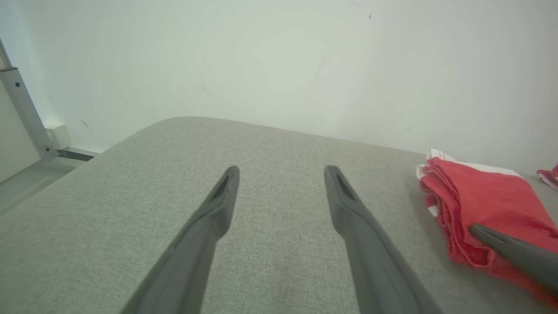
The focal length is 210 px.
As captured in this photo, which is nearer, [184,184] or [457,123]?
[184,184]

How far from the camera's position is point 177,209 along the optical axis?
23.7 cm

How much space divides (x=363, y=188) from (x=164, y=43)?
608 mm

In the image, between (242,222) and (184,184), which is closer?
(242,222)

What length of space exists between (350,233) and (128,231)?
22.7cm

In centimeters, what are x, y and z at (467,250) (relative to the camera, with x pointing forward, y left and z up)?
(19.5, -18.3, -8.2)

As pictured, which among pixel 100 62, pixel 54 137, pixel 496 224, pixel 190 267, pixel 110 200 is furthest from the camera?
pixel 54 137

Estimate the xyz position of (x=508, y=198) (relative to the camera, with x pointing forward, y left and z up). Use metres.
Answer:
(0.236, -0.273, -0.039)

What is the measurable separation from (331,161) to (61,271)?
0.346 metres

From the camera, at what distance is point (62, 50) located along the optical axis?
569 millimetres

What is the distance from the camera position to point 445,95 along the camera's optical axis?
535 millimetres

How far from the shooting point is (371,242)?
6.9cm

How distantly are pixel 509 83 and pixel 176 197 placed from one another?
790 mm

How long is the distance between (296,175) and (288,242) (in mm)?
112

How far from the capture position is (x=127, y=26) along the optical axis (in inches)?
20.82

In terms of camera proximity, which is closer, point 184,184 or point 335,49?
point 184,184

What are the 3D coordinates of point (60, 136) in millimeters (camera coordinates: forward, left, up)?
(680, 751, 102)

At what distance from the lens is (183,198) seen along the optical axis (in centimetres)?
25.1

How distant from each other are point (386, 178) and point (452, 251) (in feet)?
0.444

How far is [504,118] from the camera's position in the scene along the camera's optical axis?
540mm

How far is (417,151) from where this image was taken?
61.7cm

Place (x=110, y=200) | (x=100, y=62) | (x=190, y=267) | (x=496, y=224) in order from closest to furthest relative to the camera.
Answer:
(x=190, y=267) → (x=496, y=224) → (x=110, y=200) → (x=100, y=62)

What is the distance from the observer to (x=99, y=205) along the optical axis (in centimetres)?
23.4
